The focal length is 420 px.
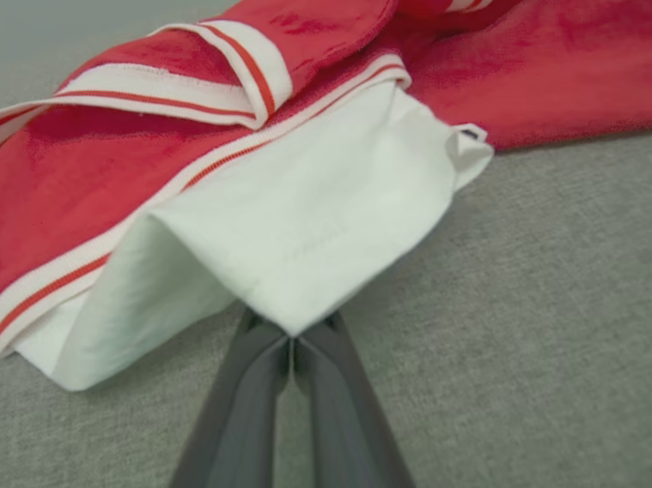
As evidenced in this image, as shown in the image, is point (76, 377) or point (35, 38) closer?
point (76, 377)

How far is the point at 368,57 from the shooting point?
14.6 centimetres

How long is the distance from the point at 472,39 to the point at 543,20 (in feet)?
0.09

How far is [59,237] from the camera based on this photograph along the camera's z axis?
0.437 feet

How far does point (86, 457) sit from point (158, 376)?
0.03m

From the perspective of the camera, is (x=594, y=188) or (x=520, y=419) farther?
(x=594, y=188)

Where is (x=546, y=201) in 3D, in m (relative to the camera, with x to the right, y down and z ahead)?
(0.066, -0.013, 0.134)

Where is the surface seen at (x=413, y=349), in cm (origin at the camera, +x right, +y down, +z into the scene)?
(2.2, 2.7, 11.1)

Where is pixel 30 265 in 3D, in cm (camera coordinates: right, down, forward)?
(-9.7, 0.7, 12.7)

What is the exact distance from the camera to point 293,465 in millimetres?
97

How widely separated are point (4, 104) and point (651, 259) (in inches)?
12.35

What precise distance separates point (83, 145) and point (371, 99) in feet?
0.34

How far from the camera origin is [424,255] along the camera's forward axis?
126 millimetres

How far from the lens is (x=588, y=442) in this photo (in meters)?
0.10

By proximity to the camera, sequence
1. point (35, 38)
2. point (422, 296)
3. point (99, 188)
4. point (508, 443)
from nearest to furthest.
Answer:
point (508, 443) < point (422, 296) < point (99, 188) < point (35, 38)

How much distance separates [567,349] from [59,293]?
0.465ft

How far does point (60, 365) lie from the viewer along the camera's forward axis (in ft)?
0.36

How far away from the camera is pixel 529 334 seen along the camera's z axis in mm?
111

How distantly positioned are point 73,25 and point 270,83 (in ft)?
1.89

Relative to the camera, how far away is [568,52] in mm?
166

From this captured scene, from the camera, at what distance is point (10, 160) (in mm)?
146

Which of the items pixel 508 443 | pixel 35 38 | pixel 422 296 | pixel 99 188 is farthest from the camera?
pixel 35 38

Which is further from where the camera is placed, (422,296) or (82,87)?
(82,87)
